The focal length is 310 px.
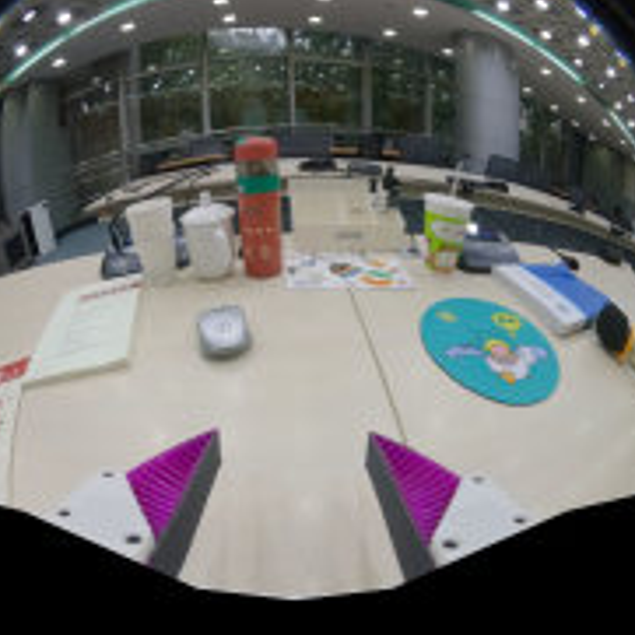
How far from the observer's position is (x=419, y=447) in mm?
244

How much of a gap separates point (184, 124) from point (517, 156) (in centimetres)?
506.1

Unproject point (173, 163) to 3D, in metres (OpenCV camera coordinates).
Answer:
(-1.635, -1.812, 2.956)

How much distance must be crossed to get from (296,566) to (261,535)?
0.118 ft

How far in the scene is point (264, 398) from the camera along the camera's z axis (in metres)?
0.290

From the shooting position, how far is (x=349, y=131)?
15.087 ft

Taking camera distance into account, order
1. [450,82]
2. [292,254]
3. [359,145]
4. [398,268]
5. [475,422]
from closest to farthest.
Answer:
[475,422] → [398,268] → [292,254] → [359,145] → [450,82]

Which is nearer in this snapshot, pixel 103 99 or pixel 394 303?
pixel 394 303

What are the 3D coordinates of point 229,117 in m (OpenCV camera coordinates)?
(-1.347, -3.242, 4.032)

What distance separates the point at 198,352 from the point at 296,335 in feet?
0.396

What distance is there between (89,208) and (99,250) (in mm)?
1826

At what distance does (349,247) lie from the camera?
587 millimetres

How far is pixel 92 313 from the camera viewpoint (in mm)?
384

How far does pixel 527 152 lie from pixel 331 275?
24.411 ft

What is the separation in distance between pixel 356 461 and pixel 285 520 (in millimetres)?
77

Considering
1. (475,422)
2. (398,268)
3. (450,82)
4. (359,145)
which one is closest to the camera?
(475,422)

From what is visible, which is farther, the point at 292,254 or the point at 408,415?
the point at 292,254

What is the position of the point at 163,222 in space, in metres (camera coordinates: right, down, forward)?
(-0.238, -0.149, 0.419)

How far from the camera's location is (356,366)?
32.9cm

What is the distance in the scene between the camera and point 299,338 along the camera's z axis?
0.370m

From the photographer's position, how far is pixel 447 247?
47.9 cm

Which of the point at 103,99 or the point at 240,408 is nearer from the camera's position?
the point at 240,408

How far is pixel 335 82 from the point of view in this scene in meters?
4.037
